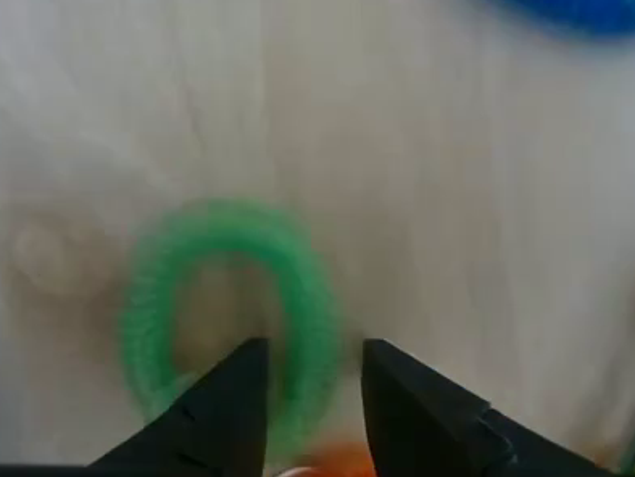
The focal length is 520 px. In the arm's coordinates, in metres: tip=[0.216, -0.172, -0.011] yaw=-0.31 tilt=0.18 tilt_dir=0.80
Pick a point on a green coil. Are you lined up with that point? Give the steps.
Green coil: pixel (218, 228)
Where the gripper would land: (312, 363)
Error right in the picture ≈ -0.019 m
Error up in the picture ≈ 0.029 m
Picture right, in the arm's axes = (cos(yaw), sin(yaw)) = (cos(-0.31), sin(-0.31)) = (0.952, -0.305)
Picture up, in the arm's axes = (-sin(yaw), cos(yaw)) = (0.305, 0.952)
Move = error right × picture right + error up × picture up = -0.019 × (0.952, -0.305) + 0.029 × (0.305, 0.952) = (-0.009, 0.033) m
New position = tip + move = (0.216, -0.172) + (-0.009, 0.033) = (0.207, -0.139) m
Length of the move = √((-0.009)² + 0.033²) = 0.034 m
Lined up (within 0.02 m)? 0.034 ≥ 0.02, so no
